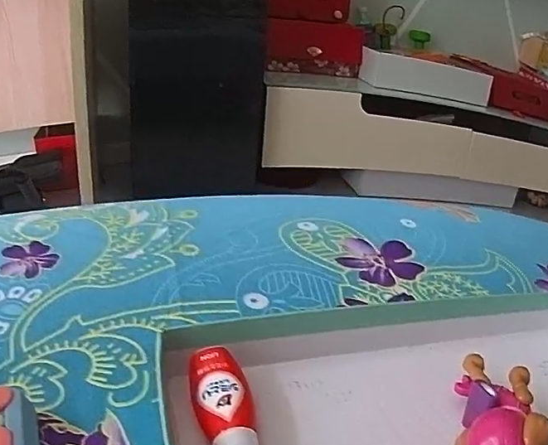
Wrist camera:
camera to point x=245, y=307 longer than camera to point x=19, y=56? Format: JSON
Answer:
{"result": false}
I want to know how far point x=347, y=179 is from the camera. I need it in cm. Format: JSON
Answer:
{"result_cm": 164.4}
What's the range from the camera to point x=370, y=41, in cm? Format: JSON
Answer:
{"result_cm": 157.3}
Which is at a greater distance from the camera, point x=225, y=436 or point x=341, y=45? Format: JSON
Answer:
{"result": "point x=341, y=45"}
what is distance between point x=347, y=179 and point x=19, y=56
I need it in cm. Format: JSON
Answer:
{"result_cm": 103.7}
